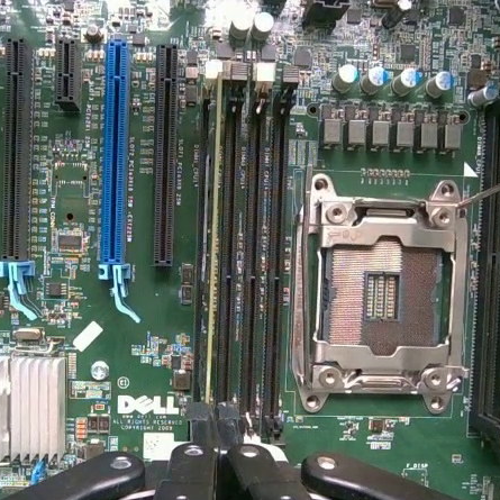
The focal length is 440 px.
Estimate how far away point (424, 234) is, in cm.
18.9
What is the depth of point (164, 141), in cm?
18.7
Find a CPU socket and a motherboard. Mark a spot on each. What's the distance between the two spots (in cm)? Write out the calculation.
CPU socket: at (381, 289), depth ≈ 19.2 cm
Motherboard: at (193, 201), depth ≈ 19.1 cm
Difference across the image ≈ 9.0 cm
Depth difference = 19.2 - 19.1 = 0.1 cm
Straight-line distance = sqrt(difference across the image^2 + depth difference^2) = sqrt(9.0^2 + 0.1^2) = 9.0 cm
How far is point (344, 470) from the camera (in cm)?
9.8
